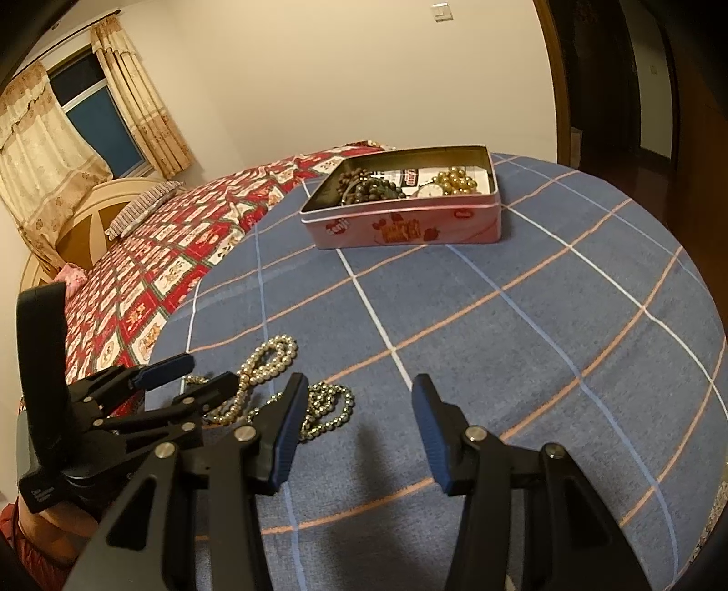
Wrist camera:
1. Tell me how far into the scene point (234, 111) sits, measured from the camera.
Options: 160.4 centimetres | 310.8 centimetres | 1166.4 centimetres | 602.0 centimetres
160.4 centimetres
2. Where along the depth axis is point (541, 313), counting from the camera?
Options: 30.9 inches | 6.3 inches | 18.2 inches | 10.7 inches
6.3 inches
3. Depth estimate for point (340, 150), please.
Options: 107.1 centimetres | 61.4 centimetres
61.4 centimetres
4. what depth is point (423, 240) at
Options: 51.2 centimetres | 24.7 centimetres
24.7 centimetres
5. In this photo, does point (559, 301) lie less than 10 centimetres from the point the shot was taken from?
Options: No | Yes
No
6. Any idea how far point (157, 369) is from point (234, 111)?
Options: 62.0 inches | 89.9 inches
89.9 inches
